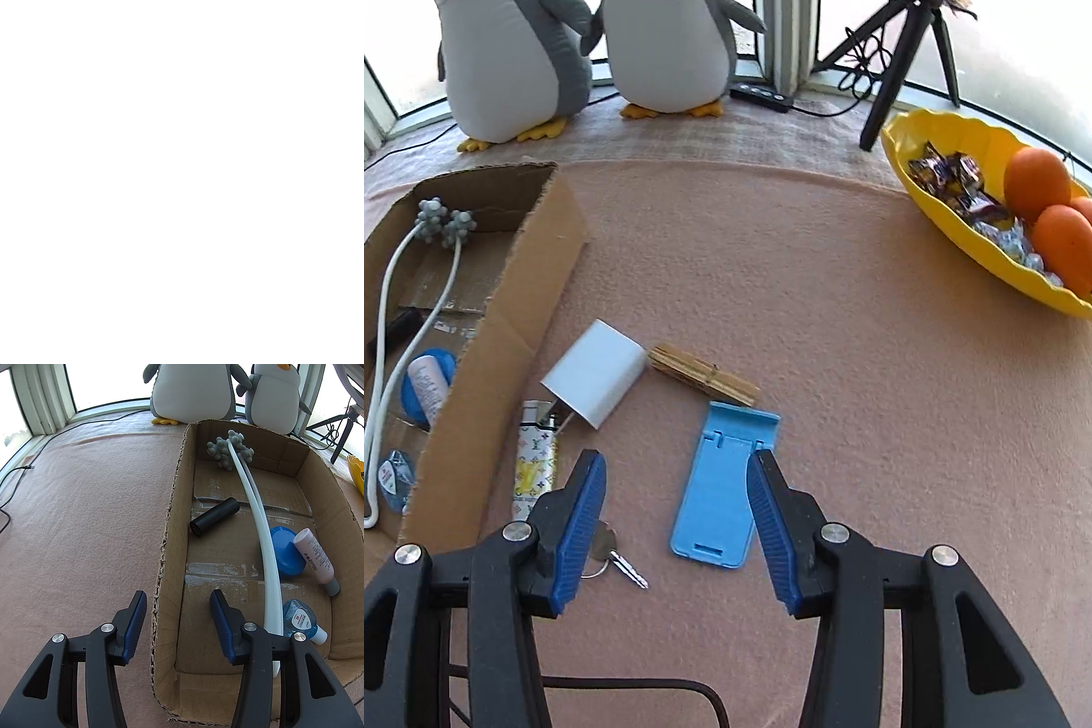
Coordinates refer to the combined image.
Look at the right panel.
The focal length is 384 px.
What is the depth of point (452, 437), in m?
0.147
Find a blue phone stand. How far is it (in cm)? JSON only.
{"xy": [723, 488], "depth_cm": 17.3}
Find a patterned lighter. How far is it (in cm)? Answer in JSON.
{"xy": [534, 464], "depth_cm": 18.2}
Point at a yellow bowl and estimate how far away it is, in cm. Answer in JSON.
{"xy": [952, 136], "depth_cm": 23.0}
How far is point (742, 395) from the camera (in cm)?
18.3
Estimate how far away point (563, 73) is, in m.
0.292
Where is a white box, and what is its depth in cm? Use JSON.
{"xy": [596, 374], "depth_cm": 18.6}
